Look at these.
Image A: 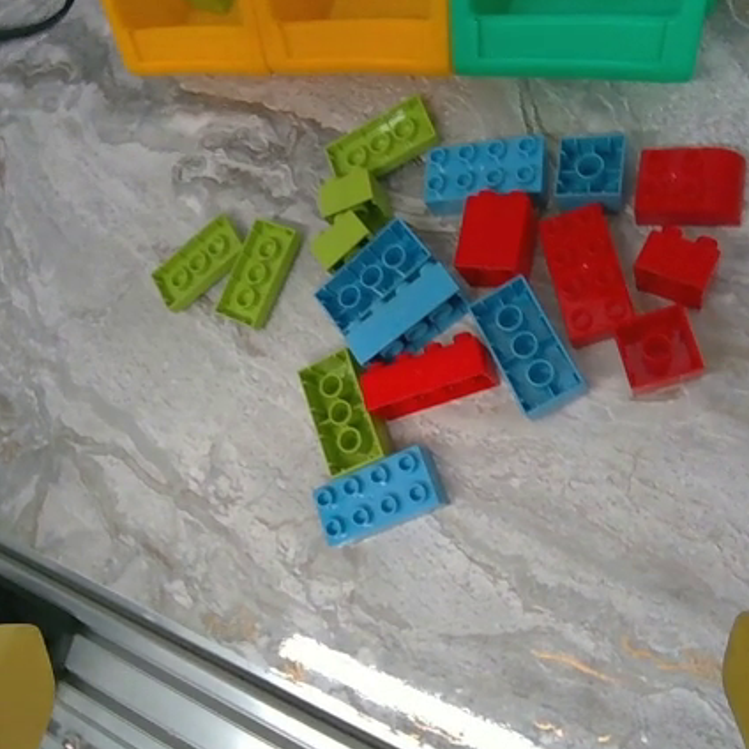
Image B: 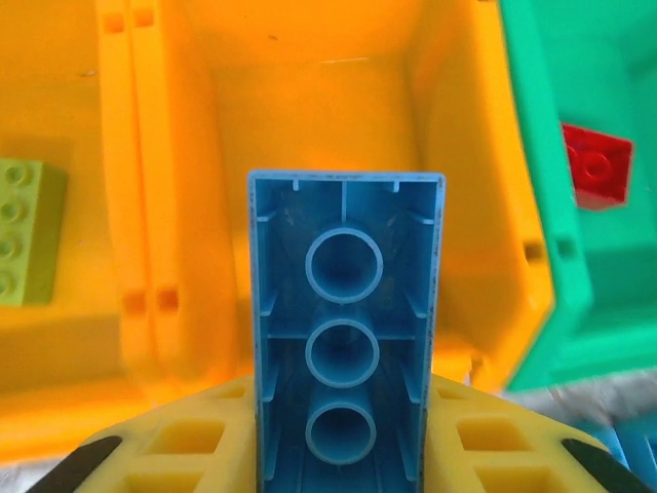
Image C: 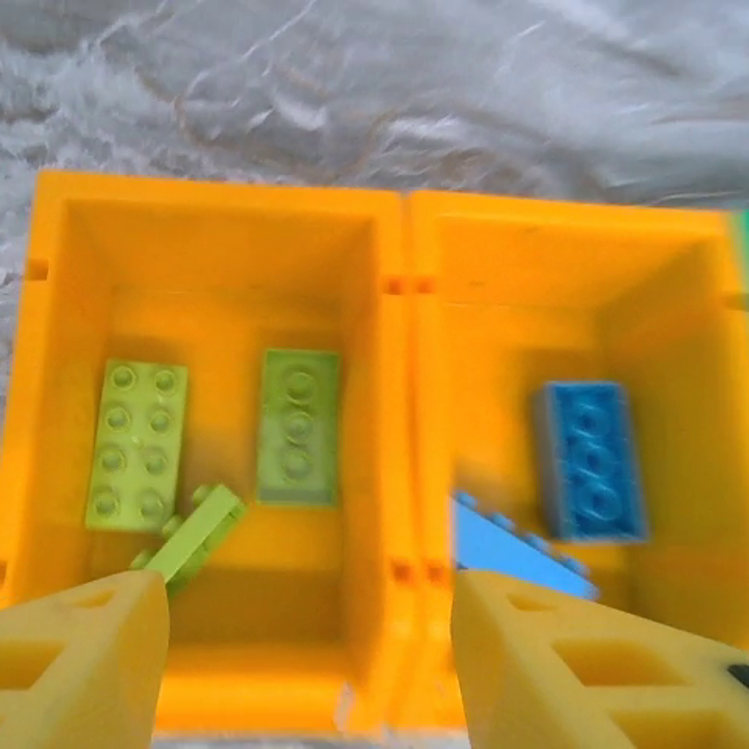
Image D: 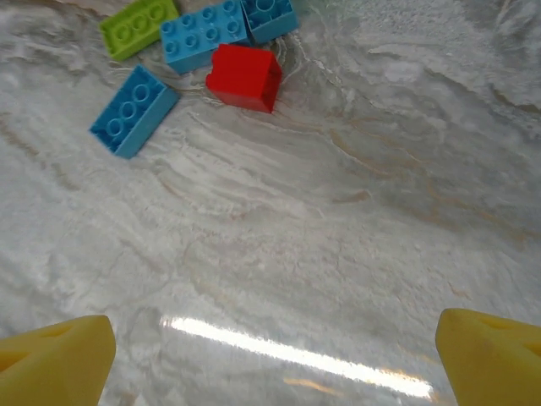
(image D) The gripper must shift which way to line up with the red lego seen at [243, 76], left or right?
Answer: left
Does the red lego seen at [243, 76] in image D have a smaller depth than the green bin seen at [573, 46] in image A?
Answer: yes
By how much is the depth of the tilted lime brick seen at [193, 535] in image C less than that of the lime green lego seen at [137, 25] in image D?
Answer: 4.4 centimetres
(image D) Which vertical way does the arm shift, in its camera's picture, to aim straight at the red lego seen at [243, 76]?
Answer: up
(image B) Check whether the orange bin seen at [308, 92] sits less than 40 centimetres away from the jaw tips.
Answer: yes
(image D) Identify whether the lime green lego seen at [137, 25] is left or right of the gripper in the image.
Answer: left
